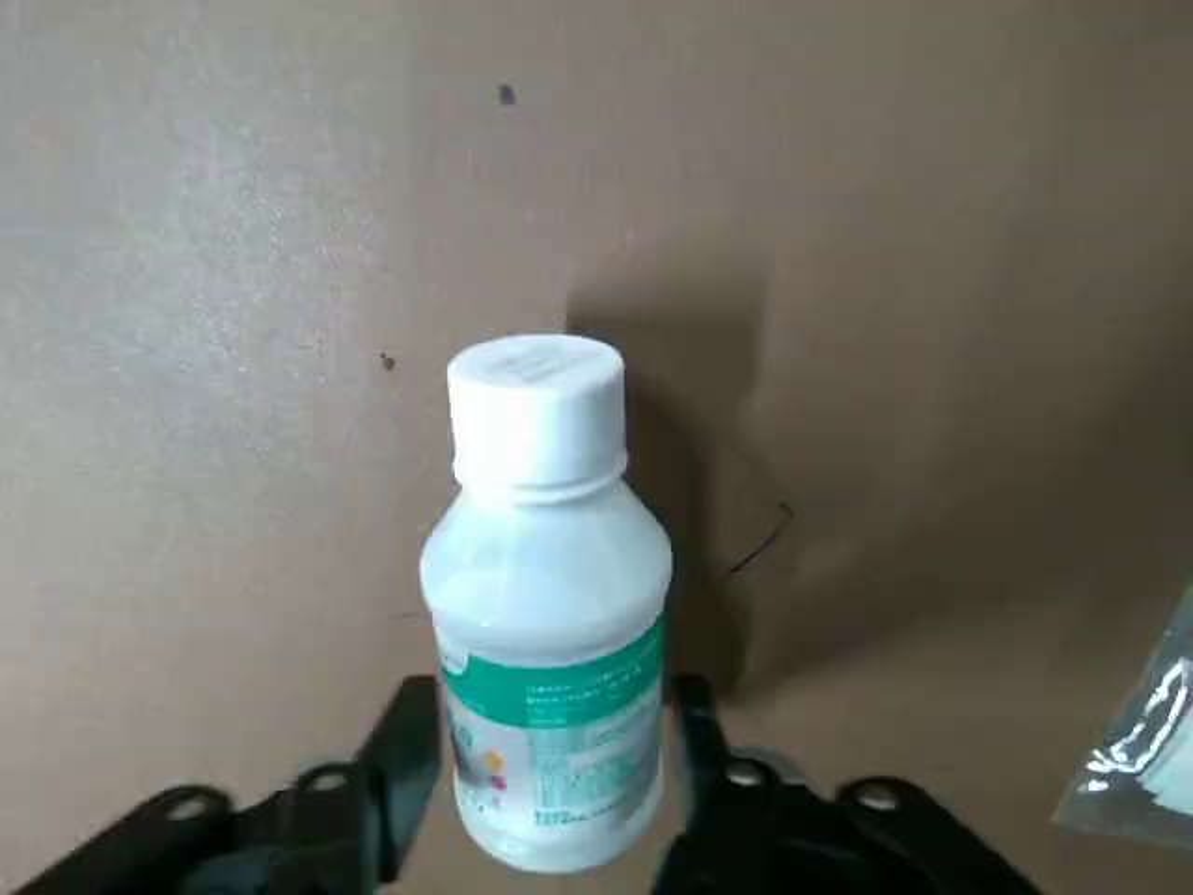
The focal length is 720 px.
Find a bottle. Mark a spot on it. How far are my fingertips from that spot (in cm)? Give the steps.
Where the fingertips would meet: at (559, 703), depth ≈ 15.6 cm
Bottle: at (545, 569), depth ≈ 11.0 cm
Forward = object depth − fingertip depth = 11.0 − 15.6 = -4.6 cm
Right of the fingertips ≈ 0.0 cm
Down from the fingertips ≈ -3.7 cm
Total distance = √(forward² + right² + down²) = √((-4.6)² + 0.0² + (-3.7)²) = 5.9 cm
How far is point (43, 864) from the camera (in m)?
0.256
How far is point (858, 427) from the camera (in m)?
0.135
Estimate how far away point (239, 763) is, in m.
0.212
